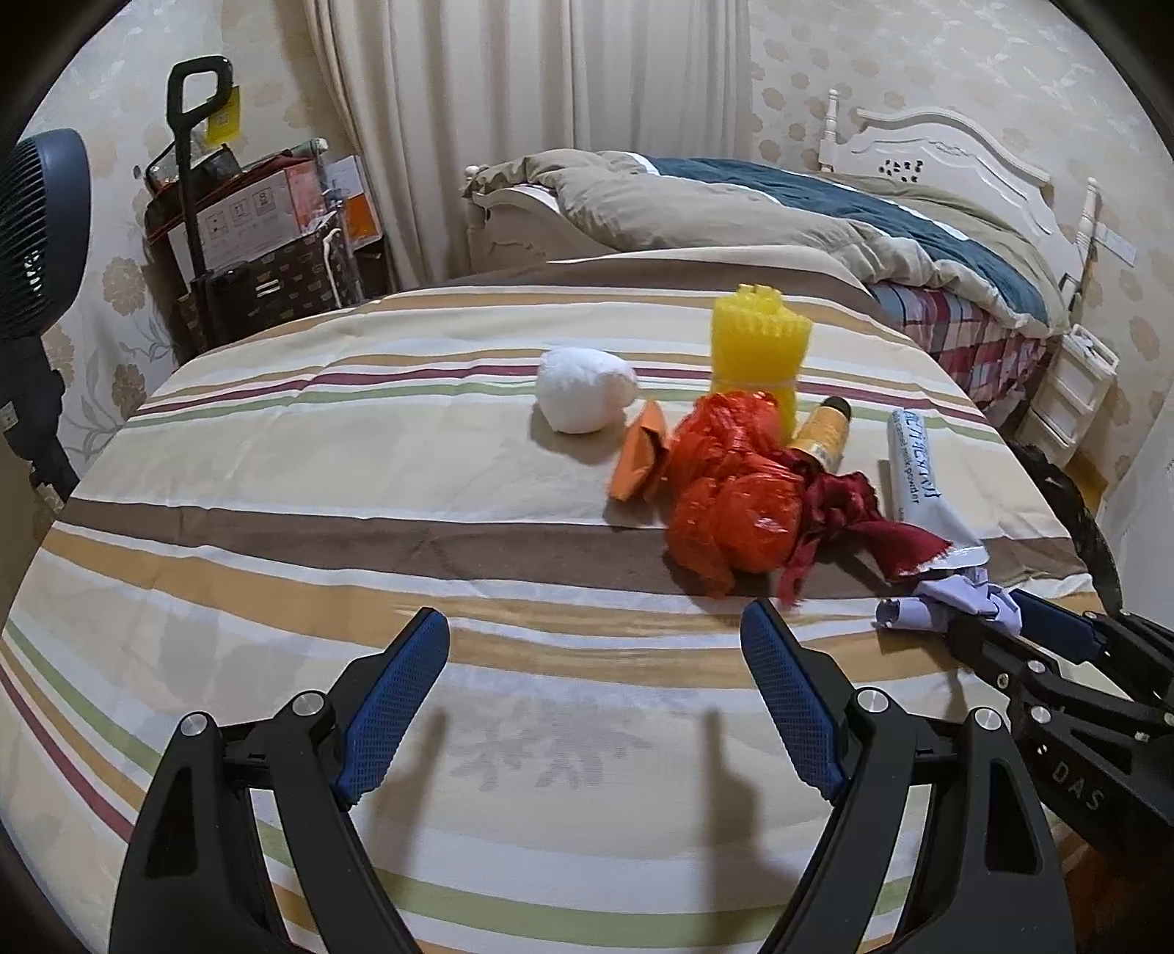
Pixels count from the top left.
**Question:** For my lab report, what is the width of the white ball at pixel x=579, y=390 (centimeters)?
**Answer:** 4.9 centimeters

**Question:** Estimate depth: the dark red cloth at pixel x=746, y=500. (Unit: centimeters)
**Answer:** 13.9 centimeters

